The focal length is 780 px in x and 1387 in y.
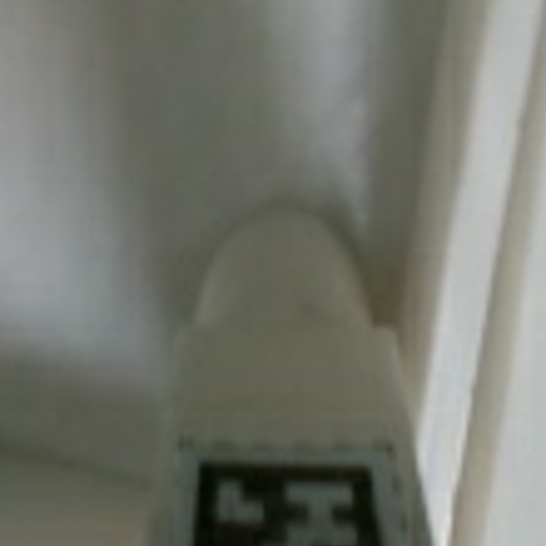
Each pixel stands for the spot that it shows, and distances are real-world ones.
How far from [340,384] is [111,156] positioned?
2.21 inches

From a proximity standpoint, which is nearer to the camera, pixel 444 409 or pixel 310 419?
pixel 310 419

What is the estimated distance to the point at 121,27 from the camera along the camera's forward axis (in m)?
0.131

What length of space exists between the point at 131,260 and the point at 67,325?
0.014 metres

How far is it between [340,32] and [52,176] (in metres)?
0.051

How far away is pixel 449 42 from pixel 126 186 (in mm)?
55

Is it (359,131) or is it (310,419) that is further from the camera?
(359,131)

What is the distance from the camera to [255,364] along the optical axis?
0.098 meters

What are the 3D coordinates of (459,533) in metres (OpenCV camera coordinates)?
(0.028, 0.022, 0.119)

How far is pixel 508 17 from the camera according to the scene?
104 mm

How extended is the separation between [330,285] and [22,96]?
0.057 meters

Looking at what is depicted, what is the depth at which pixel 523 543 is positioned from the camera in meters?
0.118

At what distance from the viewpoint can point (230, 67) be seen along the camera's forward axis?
132 millimetres

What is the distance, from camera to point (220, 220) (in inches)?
5.38

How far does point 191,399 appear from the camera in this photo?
0.094m

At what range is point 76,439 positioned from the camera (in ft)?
0.476

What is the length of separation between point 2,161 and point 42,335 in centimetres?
1.9

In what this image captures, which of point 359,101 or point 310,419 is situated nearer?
point 310,419

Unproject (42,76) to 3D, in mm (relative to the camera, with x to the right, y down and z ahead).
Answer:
(-39, -19, 132)

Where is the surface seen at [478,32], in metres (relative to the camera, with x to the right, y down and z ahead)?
(0.027, -0.018, 0.108)

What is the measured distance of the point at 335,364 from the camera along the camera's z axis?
9.8cm

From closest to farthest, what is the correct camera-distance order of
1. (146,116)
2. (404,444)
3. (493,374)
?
(404,444) < (493,374) < (146,116)

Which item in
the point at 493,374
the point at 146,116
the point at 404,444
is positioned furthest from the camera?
the point at 146,116
